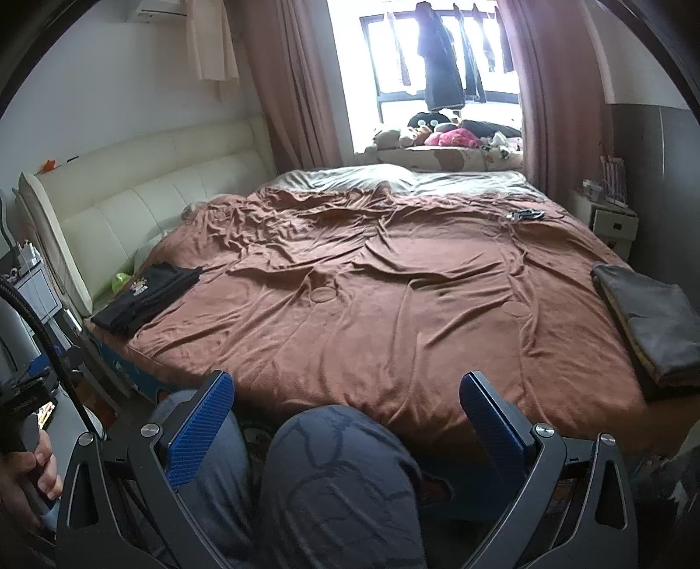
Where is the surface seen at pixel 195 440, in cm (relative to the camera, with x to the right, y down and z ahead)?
(-5.0, 4.9, 7.4)

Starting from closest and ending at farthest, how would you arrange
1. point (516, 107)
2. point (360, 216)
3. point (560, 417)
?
point (560, 417) < point (360, 216) < point (516, 107)

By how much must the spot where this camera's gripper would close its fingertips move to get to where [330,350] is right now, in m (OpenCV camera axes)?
(-0.021, 0.032, 0.211)

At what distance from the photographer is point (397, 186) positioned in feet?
2.872

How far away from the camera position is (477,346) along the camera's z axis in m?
0.314

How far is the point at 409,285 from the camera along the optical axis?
1.444ft

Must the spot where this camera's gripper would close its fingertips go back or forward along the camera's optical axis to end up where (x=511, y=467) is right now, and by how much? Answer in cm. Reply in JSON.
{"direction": "back", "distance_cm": 6.5}

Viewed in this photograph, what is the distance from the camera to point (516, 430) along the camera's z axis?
0.224 feet

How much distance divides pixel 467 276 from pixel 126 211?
1.343m

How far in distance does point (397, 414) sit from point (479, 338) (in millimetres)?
152

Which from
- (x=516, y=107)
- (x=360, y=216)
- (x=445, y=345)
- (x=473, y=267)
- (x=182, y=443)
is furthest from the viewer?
(x=516, y=107)

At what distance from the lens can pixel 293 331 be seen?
381 millimetres

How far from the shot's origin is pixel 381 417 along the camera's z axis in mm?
258

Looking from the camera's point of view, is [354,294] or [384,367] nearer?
[384,367]

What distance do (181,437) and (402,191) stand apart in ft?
3.022

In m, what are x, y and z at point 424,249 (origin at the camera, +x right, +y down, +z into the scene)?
(0.155, -0.092, 0.538)

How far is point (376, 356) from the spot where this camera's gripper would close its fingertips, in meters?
0.200

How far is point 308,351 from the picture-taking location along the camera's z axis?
342 millimetres

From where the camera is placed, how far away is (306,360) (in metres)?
0.329

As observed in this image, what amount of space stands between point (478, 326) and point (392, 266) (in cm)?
20.1

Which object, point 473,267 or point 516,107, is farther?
point 516,107

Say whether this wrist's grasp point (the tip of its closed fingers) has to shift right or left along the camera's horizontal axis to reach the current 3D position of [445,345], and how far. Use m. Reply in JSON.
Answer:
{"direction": "right", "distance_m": 0.119}

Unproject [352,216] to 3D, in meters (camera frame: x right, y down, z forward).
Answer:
(0.016, -0.209, 0.717)

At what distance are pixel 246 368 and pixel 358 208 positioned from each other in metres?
0.545

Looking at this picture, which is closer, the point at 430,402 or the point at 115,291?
the point at 430,402

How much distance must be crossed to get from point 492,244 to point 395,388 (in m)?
0.415

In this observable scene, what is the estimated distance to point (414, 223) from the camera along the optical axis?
0.646 metres
